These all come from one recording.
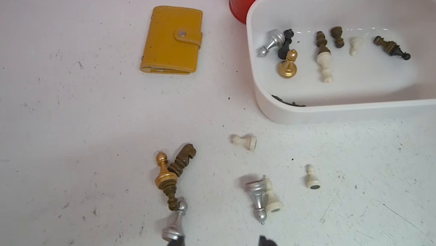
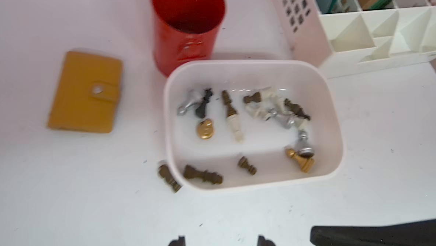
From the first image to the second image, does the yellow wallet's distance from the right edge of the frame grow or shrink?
grow
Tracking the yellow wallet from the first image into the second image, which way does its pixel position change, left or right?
left
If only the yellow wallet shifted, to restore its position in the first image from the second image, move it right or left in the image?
right
